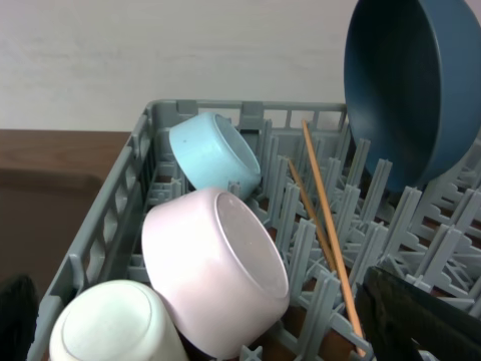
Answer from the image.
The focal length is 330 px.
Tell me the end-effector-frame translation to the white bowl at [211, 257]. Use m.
The gripper should go 0.011 m right, 0.046 m down and 0.078 m forward.
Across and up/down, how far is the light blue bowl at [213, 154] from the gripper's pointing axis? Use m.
Go 0.020 m right and 0.041 m down.
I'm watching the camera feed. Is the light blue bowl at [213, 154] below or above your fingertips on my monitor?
The light blue bowl at [213, 154] appears above the fingertips in the frame.
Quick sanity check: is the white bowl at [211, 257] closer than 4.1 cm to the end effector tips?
no
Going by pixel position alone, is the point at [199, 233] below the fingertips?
No.
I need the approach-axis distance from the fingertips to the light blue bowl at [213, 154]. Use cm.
Still 23.1 cm.
